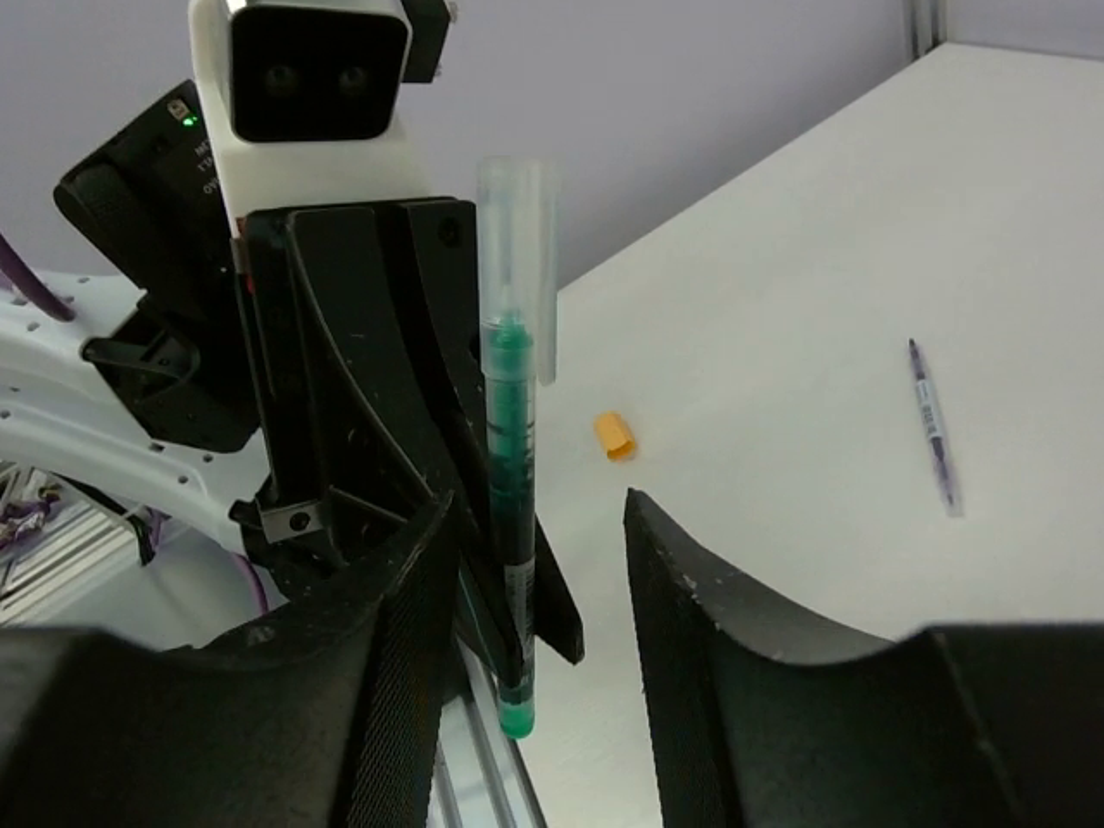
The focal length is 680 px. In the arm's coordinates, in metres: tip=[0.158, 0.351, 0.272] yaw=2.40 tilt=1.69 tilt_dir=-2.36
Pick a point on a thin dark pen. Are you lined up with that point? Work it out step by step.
Thin dark pen: at (932, 426)
Where the gripper would land if lowered straight down: (540, 509)
Offset right in the picture ≈ 0.151 m
Offset up in the picture ≈ 0.202 m
Picture right, in the arm's axes = (cos(yaw), sin(yaw)) = (cos(2.40), sin(2.40)) = (-0.737, 0.675)
Picture up, in the arm's axes = (-sin(yaw), cos(yaw)) = (-0.675, -0.737)
Move = offset right × picture right + offset up × picture up = 0.151 × (-0.737, 0.675) + 0.202 × (-0.675, -0.737) = (-0.248, -0.047) m
Target = tip + move = (0.158, 0.351) + (-0.248, -0.047) = (-0.090, 0.304) m
Distance to move = √((-0.248)² + (-0.047)²) = 0.252 m
Lined up (within 0.02 m)? 0.252 ≥ 0.02, so no
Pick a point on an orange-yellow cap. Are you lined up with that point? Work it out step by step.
Orange-yellow cap: at (614, 437)
Where the gripper would land if lowered straight down: (540, 509)
Offset right in the picture ≈ -0.047 m, ignoring height (the point only appears right of the landing spot because of the viewpoint)
Offset up in the picture ≈ 0.269 m
Picture right, in the arm's axes = (cos(yaw), sin(yaw)) = (cos(2.40), sin(2.40)) = (-0.737, 0.675)
Picture up, in the arm's axes = (-sin(yaw), cos(yaw)) = (-0.675, -0.737)
Move = offset right × picture right + offset up × picture up = -0.047 × (-0.737, 0.675) + 0.269 × (-0.675, -0.737) = (-0.147, -0.230) m
Target = tip + move = (0.158, 0.351) + (-0.147, -0.230) = (0.011, 0.121) m
Distance to move = √((-0.147)² + (-0.230)²) = 0.273 m
Lined up (within 0.02 m)? 0.273 ≥ 0.02, so no
